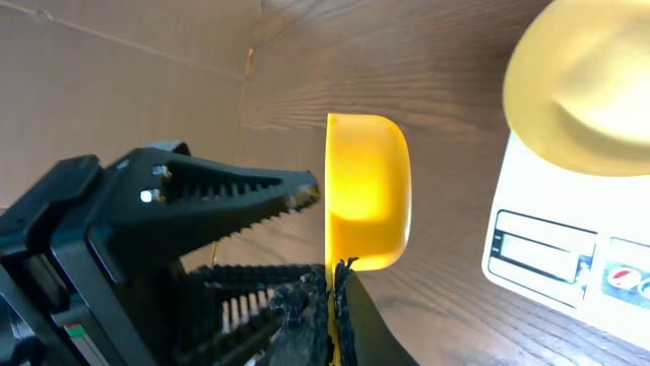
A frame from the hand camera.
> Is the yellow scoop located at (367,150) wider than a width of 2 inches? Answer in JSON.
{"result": false}
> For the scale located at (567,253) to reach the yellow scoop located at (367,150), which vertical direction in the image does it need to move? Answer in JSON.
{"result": "up"}
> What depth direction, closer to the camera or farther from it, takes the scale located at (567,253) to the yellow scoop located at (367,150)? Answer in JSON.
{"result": "closer"}
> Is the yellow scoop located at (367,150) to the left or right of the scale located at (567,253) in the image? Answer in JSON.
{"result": "left"}
